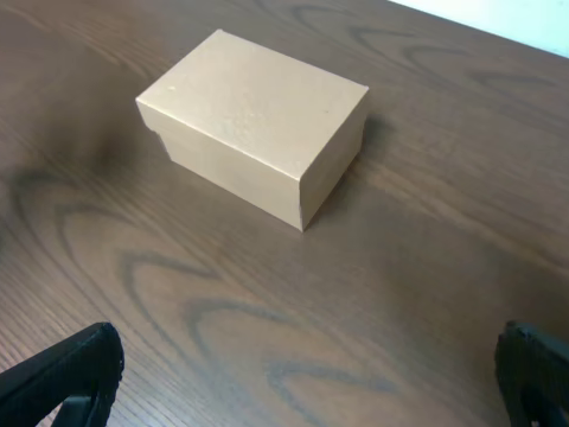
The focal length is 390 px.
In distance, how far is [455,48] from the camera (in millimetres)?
552

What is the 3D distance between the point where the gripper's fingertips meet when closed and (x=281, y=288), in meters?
0.295

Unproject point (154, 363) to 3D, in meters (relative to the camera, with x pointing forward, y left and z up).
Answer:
(0.360, 0.119, -0.138)

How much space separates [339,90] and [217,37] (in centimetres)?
16.1

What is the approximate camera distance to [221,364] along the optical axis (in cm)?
35.4

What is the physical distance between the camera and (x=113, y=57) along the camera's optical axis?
23.17 inches

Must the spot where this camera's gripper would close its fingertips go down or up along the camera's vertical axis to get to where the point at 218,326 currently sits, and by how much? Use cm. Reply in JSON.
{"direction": "down", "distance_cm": 7.4}

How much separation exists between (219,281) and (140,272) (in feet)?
0.279

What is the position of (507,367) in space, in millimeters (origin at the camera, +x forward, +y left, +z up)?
(88, -53, -36)

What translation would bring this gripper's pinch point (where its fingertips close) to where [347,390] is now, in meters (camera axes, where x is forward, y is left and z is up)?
(0.239, -0.051, -0.121)

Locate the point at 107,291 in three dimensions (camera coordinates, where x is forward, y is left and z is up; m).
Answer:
(0.400, 0.179, -0.079)

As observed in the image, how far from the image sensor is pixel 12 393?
0.065 m

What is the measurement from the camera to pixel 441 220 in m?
0.412

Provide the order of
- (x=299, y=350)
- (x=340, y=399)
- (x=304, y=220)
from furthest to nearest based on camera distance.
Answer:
1. (x=304, y=220)
2. (x=299, y=350)
3. (x=340, y=399)

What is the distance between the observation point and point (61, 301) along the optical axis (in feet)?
1.305

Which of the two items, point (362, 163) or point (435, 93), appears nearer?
point (362, 163)

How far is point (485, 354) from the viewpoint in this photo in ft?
1.113

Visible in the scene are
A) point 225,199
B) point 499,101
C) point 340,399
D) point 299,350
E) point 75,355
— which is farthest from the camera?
point 499,101

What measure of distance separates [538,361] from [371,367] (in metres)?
0.289

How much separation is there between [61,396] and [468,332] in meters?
0.356

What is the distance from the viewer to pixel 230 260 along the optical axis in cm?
40.6

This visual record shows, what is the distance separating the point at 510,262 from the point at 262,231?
260mm

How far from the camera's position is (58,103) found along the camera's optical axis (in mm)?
546

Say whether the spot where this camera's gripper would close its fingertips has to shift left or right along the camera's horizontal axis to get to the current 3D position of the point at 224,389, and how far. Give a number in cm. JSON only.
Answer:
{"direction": "left", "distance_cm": 5.8}

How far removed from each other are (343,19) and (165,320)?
514mm

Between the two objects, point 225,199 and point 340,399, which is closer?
point 340,399

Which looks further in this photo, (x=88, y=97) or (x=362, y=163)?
(x=88, y=97)
